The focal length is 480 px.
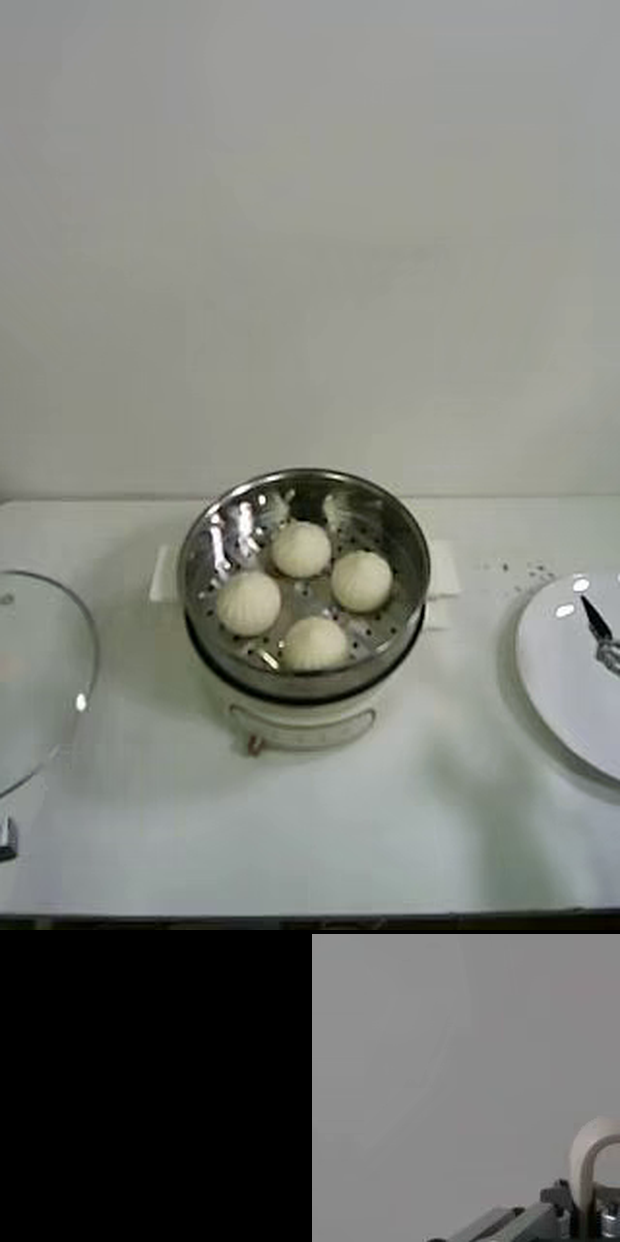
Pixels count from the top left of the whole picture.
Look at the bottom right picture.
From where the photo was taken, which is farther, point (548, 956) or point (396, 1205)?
point (396, 1205)

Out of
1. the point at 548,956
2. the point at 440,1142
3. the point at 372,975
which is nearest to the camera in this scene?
the point at 548,956

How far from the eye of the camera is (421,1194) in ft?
2.22

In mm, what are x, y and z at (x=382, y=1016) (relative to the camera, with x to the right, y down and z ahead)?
(-100, -89, 614)

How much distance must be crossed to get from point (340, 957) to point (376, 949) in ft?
0.15

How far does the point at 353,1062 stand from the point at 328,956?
13.1 centimetres

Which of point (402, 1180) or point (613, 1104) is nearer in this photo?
point (613, 1104)

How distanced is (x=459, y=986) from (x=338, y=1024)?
0.521 feet

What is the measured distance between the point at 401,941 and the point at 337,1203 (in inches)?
14.35

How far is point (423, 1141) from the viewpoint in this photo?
653 millimetres

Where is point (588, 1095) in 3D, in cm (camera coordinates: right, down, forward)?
(15.8, 1.0, 59.8)

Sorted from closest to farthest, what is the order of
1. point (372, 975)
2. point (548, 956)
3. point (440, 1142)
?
point (548, 956) < point (372, 975) < point (440, 1142)

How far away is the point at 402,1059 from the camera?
62.6 centimetres

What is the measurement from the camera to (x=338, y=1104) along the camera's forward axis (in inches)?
25.94

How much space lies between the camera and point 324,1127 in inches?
26.44

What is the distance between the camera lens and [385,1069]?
2.079ft

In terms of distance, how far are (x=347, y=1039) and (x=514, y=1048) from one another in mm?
209

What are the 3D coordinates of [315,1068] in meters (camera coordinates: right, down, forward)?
(-0.186, -0.025, 0.650)

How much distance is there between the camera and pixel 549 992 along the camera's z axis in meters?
0.57

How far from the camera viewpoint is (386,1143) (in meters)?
0.66

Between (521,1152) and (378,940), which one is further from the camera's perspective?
(521,1152)

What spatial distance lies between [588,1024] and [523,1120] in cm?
15.0

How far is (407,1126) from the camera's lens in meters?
0.65
